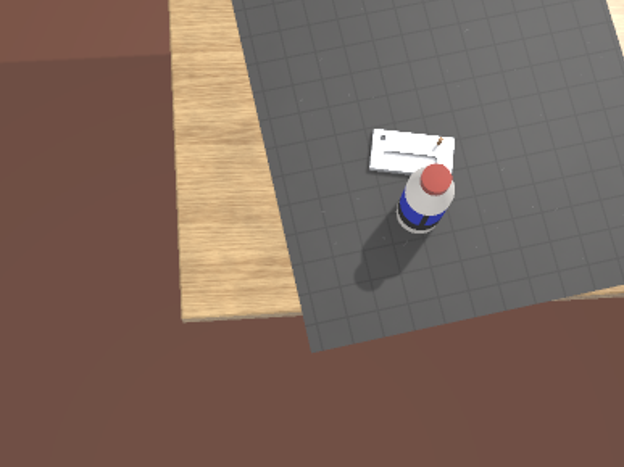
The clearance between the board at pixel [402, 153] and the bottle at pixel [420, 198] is 1.6 cm.
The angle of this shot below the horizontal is 76 degrees.
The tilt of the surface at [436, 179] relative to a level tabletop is 0 degrees.
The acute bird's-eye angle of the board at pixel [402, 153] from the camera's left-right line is 6 degrees.
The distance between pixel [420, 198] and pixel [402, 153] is 13.0 cm.
